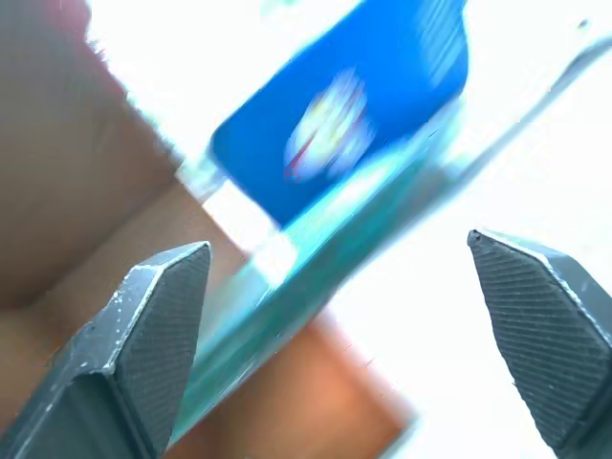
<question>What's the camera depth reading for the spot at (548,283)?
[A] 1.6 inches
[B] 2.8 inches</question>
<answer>[B]</answer>
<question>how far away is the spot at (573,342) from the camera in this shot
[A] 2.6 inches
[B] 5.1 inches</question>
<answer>[A]</answer>
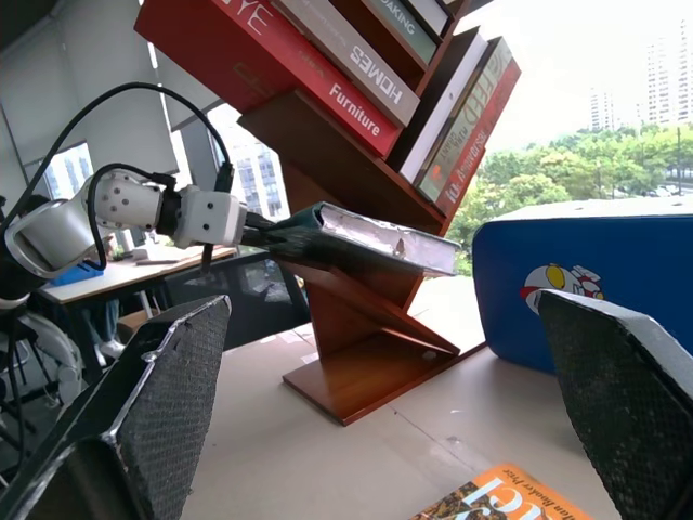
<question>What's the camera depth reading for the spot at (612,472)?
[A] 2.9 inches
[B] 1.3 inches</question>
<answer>[A]</answer>
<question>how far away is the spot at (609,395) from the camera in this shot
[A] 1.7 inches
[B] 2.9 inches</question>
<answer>[B]</answer>
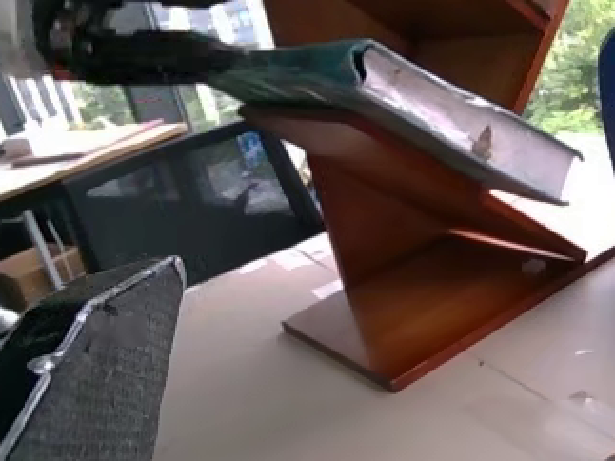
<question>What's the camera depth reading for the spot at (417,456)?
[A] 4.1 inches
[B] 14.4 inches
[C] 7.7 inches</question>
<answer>[B]</answer>
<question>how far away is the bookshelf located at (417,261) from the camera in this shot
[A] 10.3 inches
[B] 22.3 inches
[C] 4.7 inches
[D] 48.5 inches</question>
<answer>[B]</answer>
